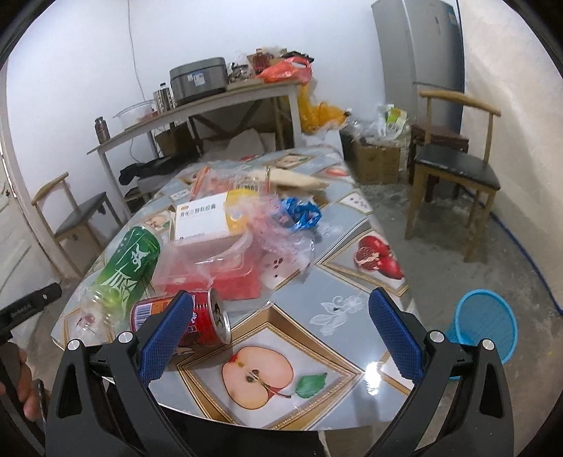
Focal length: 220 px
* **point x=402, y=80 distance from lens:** 1242 mm
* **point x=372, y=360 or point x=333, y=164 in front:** point x=372, y=360
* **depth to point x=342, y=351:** 175 mm
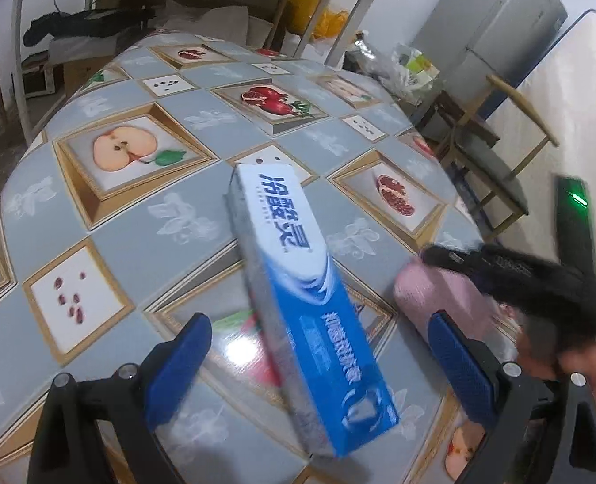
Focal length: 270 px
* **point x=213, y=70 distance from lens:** 349 mm
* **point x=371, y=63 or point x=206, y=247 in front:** point x=206, y=247
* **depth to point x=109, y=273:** 149 mm
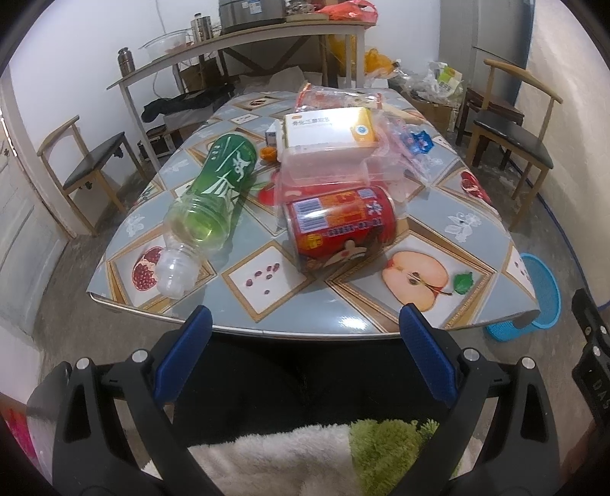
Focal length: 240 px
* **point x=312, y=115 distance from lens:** 291 mm
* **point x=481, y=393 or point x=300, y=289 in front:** point x=481, y=393
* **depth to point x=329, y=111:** 290 mm
